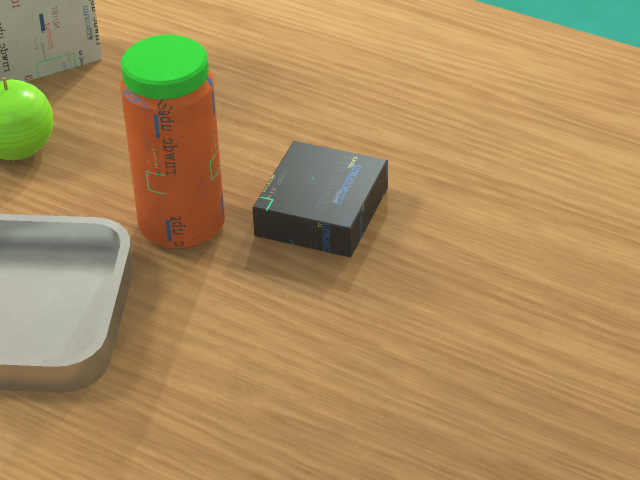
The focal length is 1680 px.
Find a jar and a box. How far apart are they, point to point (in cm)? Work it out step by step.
Jar: at (172, 140), depth ≈ 111.9 cm
Box: at (321, 198), depth ≈ 118.4 cm
Gap across the image ≈ 10.6 cm
Depth gap = 118.4 − 111.9 = 6.5 cm
Straight-line distance = √(gap across the image² + depth gap²) = √(10.6² + 6.5²) = 12.4 cm
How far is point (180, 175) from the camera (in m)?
1.14
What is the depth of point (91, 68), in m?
1.36
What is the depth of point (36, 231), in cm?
118.6
